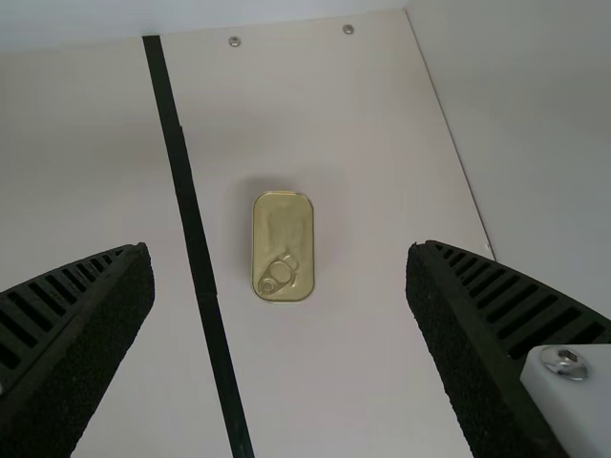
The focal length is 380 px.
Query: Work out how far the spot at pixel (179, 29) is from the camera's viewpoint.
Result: 0.413 m.
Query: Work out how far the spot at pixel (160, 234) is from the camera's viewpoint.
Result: 0.365 m.
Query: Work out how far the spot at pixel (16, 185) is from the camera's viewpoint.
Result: 0.353 m.
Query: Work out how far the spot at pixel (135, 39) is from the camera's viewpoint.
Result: 0.406 m.
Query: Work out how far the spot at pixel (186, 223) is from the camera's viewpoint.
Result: 0.371 m.
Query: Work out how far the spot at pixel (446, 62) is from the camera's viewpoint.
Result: 0.431 m.
